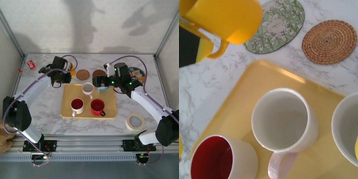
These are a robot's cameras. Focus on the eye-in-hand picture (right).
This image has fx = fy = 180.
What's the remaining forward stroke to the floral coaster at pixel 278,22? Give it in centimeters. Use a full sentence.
Counting only the direction the gripper points, the floral coaster at pixel 278,22 is ahead of the jaw tips by 39.2 centimeters.
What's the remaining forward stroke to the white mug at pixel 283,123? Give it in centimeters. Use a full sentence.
The along-axis distance from the fingertips to the white mug at pixel 283,123 works out to 16.7 centimeters.
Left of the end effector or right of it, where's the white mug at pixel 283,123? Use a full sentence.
Compared with the jaws, the white mug at pixel 283,123 is off to the right.
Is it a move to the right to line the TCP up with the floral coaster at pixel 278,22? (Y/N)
Y
